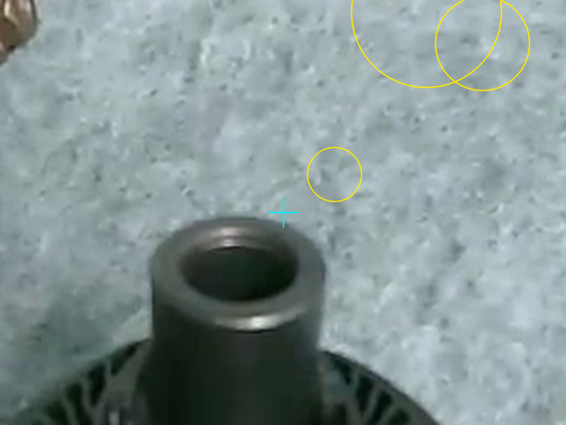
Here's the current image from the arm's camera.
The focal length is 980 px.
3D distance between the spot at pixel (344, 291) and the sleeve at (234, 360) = 71 millimeters
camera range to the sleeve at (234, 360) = 105 millimeters
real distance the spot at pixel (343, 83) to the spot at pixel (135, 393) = 95 millimeters
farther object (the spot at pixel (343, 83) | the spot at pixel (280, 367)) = the spot at pixel (343, 83)
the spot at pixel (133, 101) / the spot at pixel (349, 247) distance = 56 millimeters
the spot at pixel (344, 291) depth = 174 millimeters
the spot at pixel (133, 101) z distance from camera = 199 millimeters
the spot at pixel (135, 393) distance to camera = 115 millimeters
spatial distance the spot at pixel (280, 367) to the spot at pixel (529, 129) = 94 millimeters
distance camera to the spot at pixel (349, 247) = 178 millimeters
